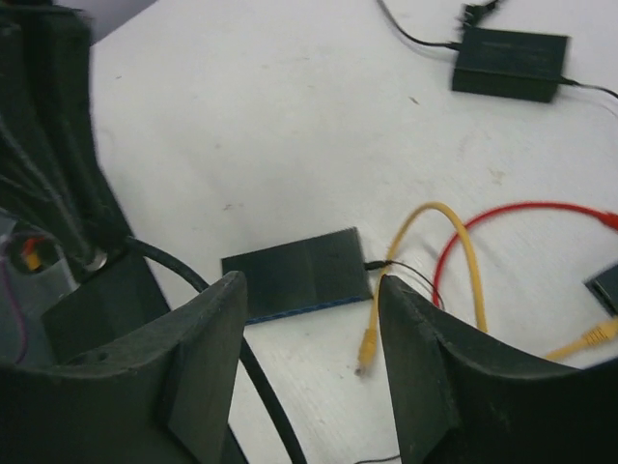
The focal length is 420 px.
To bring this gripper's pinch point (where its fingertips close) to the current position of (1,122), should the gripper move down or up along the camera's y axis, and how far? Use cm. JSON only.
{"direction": "up", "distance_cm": 6.9}

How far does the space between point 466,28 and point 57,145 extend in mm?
404

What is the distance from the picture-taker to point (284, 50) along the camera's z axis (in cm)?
52.9

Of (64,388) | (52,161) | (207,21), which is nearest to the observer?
(64,388)

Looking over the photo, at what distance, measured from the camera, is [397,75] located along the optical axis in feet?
1.56

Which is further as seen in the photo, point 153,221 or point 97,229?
point 153,221

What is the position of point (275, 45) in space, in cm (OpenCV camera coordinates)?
(-4.2, -23.8, 53.5)

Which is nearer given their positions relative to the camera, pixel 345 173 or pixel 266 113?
pixel 345 173

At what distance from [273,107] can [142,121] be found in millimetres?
179

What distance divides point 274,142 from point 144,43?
0.911 feet

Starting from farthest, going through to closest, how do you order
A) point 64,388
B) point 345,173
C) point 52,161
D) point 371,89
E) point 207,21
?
1. point 207,21
2. point 371,89
3. point 345,173
4. point 52,161
5. point 64,388

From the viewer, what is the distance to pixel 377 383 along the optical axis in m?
0.37

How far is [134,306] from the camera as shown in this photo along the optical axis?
453mm

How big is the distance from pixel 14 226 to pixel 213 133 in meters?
0.28

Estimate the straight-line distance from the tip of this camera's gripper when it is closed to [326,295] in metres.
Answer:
0.24

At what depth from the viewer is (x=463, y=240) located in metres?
0.37

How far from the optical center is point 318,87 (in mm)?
497

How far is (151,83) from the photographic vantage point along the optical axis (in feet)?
1.85

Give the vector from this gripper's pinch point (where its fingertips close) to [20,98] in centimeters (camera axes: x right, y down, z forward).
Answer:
(-13.7, -8.1, 5.0)

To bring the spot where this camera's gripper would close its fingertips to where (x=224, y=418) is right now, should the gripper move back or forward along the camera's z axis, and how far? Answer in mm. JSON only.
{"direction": "back", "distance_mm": 32}

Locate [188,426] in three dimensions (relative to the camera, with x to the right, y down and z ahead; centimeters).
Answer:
(-2.4, 3.9, 8.3)

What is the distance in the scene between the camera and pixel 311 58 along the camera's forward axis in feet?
1.69

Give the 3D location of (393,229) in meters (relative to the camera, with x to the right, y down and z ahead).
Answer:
(0.085, -0.002, 0.417)

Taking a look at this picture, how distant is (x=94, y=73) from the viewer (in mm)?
599

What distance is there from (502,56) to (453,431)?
439mm

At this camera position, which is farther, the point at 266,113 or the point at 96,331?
the point at 266,113

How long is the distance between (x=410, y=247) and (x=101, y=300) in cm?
33.7
